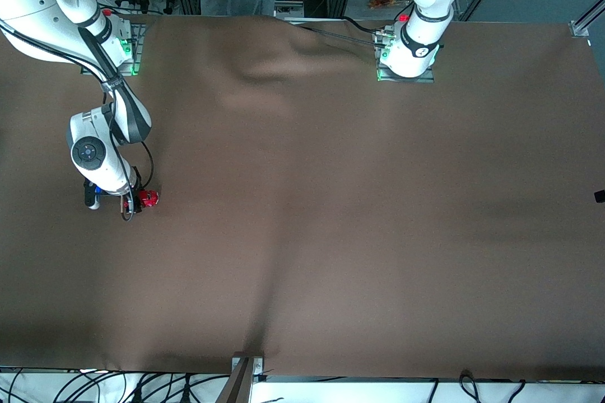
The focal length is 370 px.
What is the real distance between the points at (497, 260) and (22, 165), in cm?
145.8
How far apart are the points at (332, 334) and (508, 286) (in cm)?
51.9
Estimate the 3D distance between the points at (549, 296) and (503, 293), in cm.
13.0
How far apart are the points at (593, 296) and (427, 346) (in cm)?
50.5
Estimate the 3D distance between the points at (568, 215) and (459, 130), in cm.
40.0
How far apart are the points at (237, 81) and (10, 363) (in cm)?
104.5
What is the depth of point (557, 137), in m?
1.177
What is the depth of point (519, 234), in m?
1.074
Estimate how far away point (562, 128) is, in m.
1.183
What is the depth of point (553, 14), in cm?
233.2
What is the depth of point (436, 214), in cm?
109.2
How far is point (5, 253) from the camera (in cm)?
105.5
